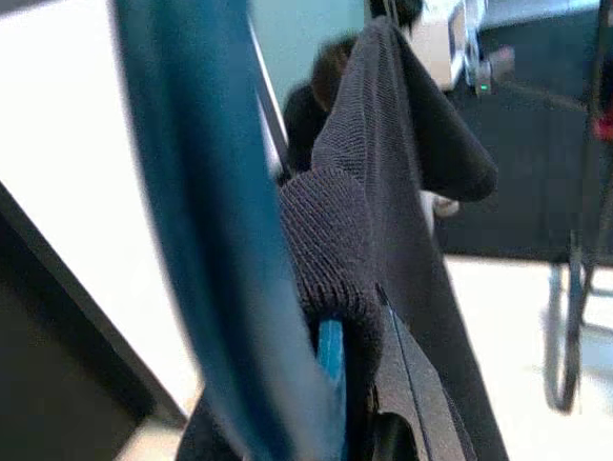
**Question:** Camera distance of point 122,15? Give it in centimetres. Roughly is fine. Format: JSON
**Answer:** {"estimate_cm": 6}

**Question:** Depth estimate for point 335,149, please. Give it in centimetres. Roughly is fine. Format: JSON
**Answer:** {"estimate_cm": 13}

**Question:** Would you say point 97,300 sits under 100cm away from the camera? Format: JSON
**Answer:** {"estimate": true}

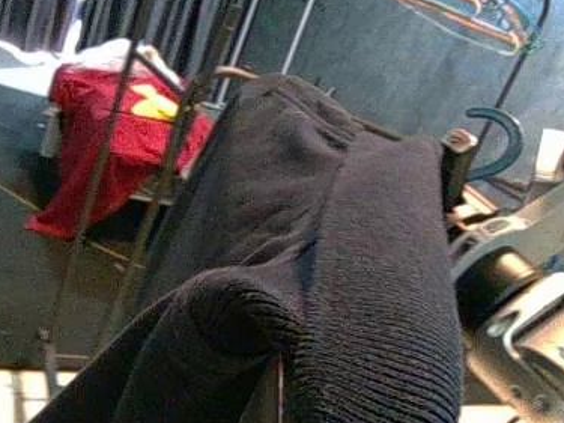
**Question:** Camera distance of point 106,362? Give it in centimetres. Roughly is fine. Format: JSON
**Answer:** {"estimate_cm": 11}

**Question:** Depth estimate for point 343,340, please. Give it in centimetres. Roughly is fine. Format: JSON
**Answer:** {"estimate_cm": 8}

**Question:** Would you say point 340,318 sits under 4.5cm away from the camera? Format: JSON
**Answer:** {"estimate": false}

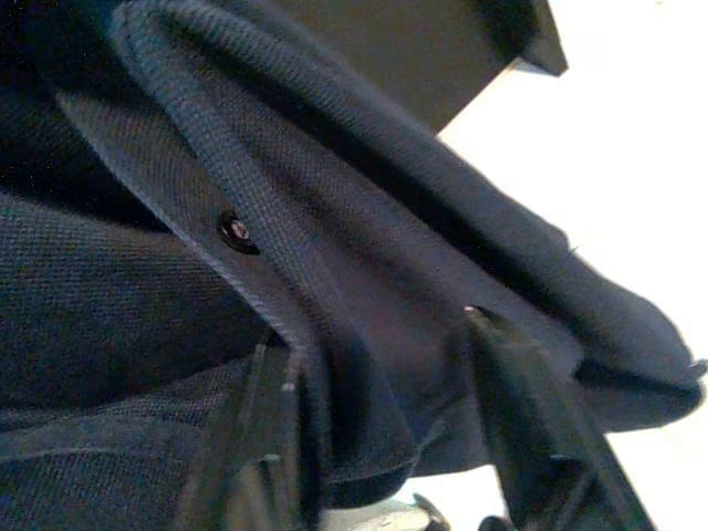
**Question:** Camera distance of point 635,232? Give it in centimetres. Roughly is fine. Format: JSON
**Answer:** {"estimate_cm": 79}

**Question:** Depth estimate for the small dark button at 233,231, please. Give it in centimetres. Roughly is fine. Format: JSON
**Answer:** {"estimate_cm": 9}

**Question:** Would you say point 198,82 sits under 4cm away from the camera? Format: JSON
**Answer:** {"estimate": false}

